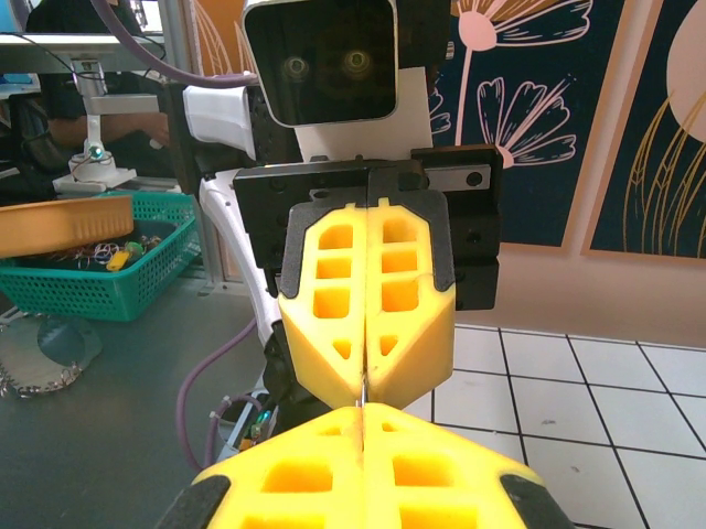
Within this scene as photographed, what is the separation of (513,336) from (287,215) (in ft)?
1.87

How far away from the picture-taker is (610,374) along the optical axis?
1.921ft

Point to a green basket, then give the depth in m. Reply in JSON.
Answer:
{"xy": [100, 266], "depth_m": 0.639}

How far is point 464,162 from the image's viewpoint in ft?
0.57

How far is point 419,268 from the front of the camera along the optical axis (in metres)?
0.13

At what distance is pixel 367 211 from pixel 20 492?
0.51m

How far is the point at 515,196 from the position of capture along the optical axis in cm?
65.4

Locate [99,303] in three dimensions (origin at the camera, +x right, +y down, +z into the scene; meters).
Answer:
(-0.379, 0.052, 0.648)

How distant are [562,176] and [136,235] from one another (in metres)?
0.70

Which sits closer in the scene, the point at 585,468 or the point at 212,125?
the point at 212,125

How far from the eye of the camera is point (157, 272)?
2.315ft

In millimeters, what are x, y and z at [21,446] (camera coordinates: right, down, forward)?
(-368, 198, 479)

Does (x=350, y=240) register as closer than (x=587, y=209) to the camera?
Yes

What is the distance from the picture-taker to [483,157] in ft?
0.56

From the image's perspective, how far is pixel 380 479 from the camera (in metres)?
0.06

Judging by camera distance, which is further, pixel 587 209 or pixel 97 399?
pixel 587 209

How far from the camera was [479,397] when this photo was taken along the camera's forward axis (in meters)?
0.55

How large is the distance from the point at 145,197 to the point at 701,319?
1013 millimetres
